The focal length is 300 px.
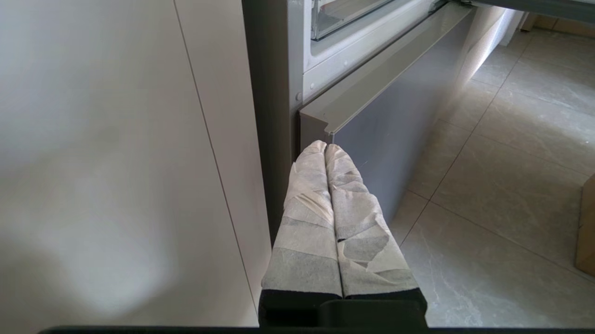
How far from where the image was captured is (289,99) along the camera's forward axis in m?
0.341

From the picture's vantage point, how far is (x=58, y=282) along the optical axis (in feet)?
0.720

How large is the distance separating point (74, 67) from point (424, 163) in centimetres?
137.8

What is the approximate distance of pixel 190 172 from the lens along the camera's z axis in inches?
11.20

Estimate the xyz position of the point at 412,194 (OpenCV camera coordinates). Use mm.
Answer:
(473, 97, 1248)

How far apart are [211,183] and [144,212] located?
0.241 feet

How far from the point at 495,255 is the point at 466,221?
14.9cm

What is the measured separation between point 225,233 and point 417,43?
0.441 m

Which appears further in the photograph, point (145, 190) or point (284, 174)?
point (284, 174)

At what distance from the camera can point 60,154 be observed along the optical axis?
18.5 centimetres

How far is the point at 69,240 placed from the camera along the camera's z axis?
213 millimetres

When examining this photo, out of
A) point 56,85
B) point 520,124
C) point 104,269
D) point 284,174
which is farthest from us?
point 520,124

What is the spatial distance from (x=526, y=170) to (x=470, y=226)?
0.457 m

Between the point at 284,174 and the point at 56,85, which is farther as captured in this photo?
the point at 284,174

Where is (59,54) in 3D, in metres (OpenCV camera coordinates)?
(-0.130, -0.064, 0.165)

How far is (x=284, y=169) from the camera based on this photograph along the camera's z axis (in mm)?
419

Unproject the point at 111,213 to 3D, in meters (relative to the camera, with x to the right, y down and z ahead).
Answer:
(-0.144, 0.033, 0.233)

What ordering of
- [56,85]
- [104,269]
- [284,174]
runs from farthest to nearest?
[284,174], [104,269], [56,85]

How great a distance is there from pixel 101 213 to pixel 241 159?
0.152 meters

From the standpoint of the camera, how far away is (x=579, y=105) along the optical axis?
64.59 inches

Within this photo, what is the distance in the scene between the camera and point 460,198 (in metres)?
1.232

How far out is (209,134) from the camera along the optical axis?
285 mm
